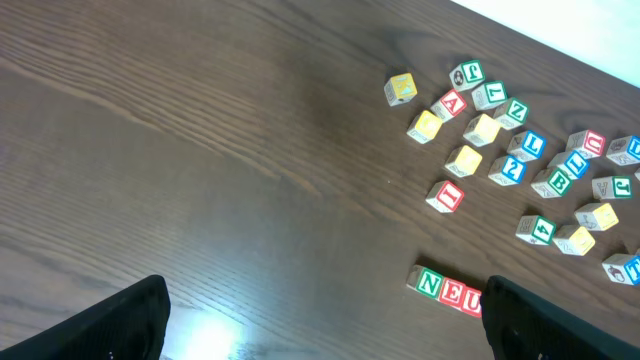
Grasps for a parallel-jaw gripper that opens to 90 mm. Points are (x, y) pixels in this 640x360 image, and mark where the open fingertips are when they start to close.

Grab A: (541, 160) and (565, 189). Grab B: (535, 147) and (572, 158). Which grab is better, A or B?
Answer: A

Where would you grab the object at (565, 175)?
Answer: [[542, 147], [566, 203]]

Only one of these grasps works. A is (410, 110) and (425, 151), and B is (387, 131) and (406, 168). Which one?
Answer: A

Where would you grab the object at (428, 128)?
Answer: [[404, 118], [436, 140]]

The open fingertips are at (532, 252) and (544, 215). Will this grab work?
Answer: Yes

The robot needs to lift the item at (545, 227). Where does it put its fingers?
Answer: [[516, 241], [538, 213]]

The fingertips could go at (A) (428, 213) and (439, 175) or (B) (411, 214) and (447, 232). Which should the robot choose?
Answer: A

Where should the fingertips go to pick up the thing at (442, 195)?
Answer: [[429, 217], [456, 181]]

